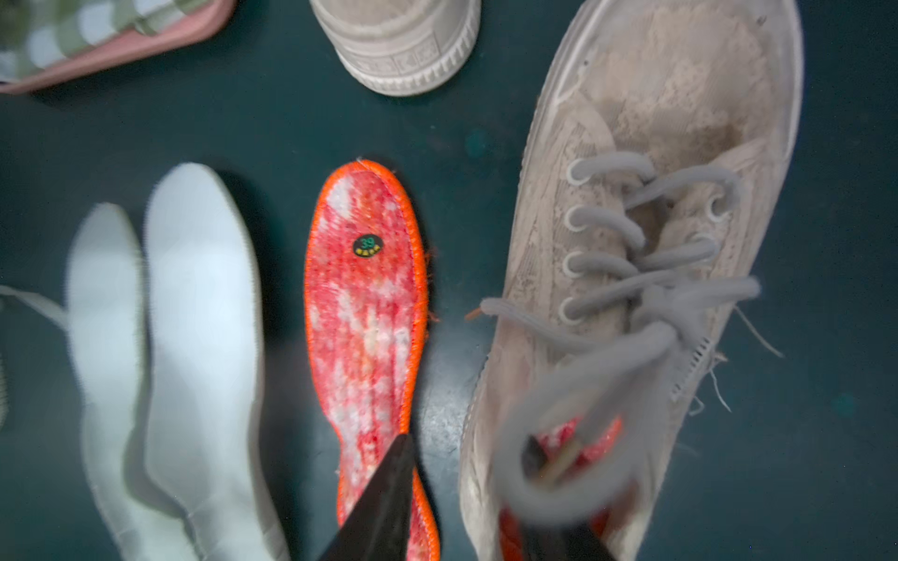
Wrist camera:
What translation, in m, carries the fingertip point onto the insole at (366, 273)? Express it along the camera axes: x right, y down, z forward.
(-0.048, -0.052, 0.078)
